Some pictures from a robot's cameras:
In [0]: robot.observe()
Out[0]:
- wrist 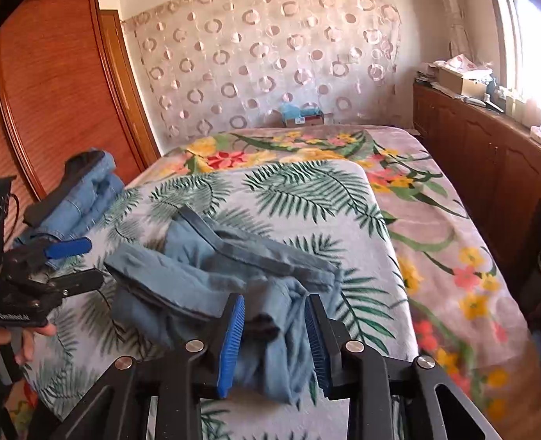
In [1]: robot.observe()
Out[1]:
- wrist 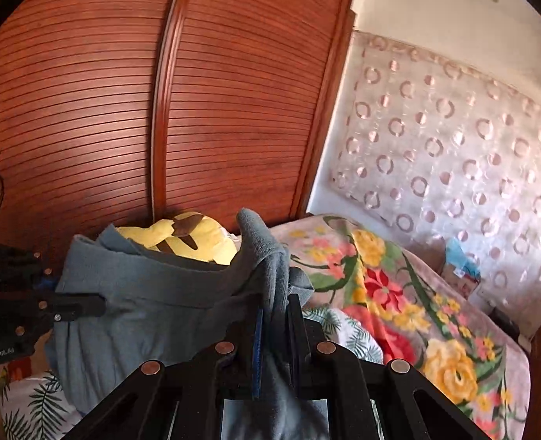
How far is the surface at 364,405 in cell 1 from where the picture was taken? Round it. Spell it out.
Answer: five centimetres
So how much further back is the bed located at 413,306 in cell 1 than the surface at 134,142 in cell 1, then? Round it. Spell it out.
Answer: nineteen centimetres
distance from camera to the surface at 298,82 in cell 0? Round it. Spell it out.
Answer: one hundred seventy-six centimetres
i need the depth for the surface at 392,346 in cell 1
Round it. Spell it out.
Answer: sixty-one centimetres
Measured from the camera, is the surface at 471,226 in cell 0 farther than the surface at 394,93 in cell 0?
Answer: no
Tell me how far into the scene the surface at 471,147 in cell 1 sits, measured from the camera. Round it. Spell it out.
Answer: one hundred sixteen centimetres
